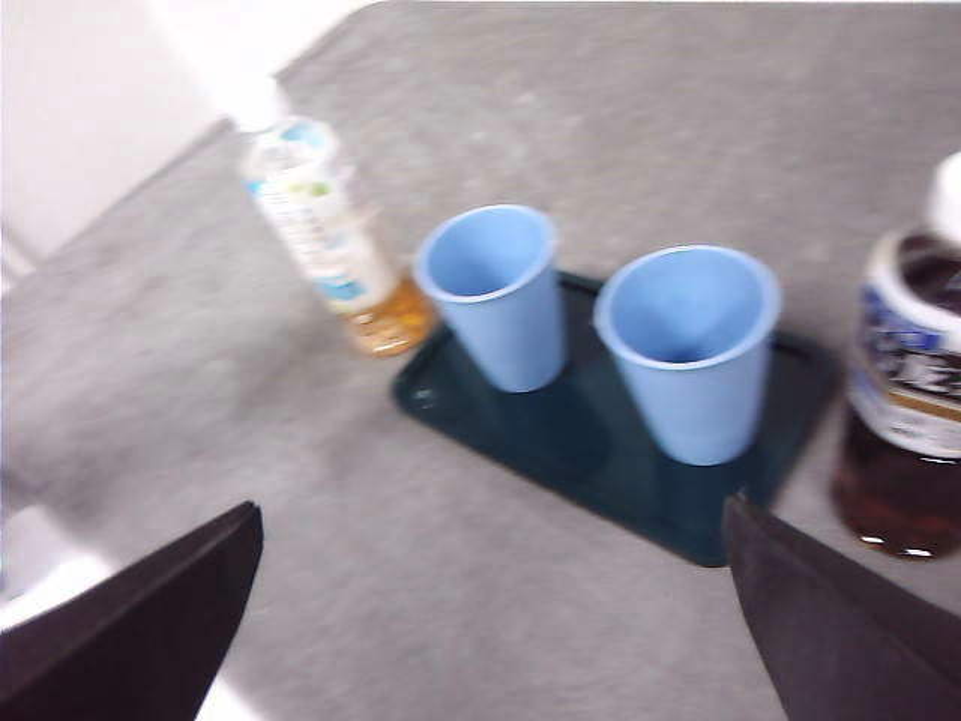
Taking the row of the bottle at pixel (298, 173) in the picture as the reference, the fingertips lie below it.
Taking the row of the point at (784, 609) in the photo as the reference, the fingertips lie above it.
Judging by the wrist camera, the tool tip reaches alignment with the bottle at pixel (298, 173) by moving up.
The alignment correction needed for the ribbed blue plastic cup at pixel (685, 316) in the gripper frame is 4.2 in to the right and 1.7 in down.
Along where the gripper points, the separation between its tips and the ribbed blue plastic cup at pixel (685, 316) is 10.2 in.
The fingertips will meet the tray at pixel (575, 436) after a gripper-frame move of 2.1 in to the right, 5.1 in down and 10.9 in forward.
